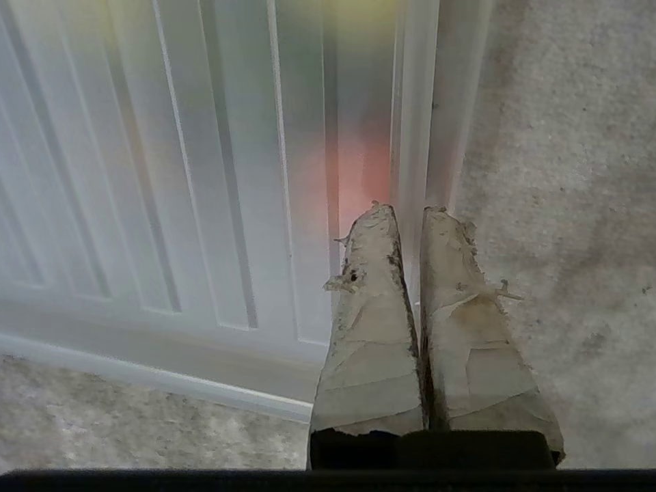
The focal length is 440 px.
Question: Is the ribbed lid at x=171, y=171 more remote from the camera than the spot at pixel x=427, y=59?
Answer: yep

Question: Does the spot at pixel x=584, y=49 or the spot at pixel x=576, y=413 sit farther from the camera?
Answer: The spot at pixel x=576, y=413 is farther.

Question: Would you say the spot at pixel x=272, y=352 sits under 58 cm away from the camera?
Answer: yep

Question: Which is closer: the spot at pixel x=294, y=186, the spot at pixel x=10, y=380?
Answer: The spot at pixel x=294, y=186 is closer.

